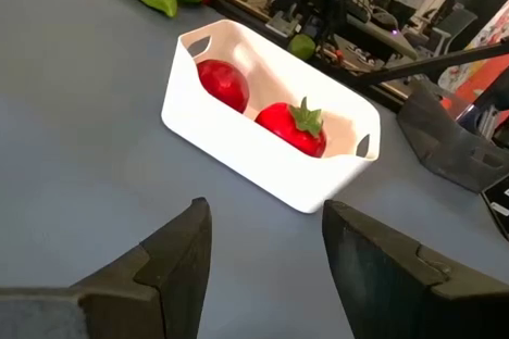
- What would you say the width of the white basket is (cm)?
- ~17.7cm.
- Can you measure the red tomato at (x=293, y=122) to the white basket at (x=300, y=177) (cm)?
- ~6.0cm.
